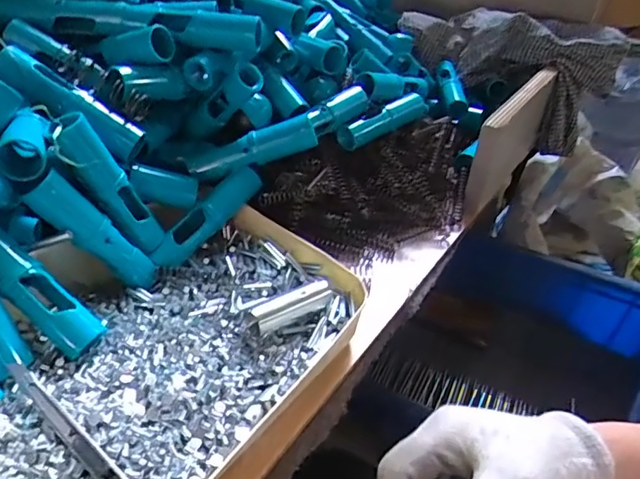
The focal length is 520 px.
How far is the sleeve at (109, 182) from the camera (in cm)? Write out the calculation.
Edge pixels: (58, 119), (154, 250)
Real size ≈ 12.3 cm
Size in the image = √((154 - 58)² + (250 - 119)²) = 162 px
Distance = focal length · real size / size in the image = 520 · 12.3 / 162 = 39.5 cm
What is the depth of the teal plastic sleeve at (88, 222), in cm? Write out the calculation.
Edge pixels: (38, 185), (149, 286)
Real size ≈ 11.3 cm
Size in the image = √((149 - 38)² + (286 - 185)²) = 150 px
Distance = focal length · real size / size in the image = 520 · 11.3 / 150 = 39.2 cm
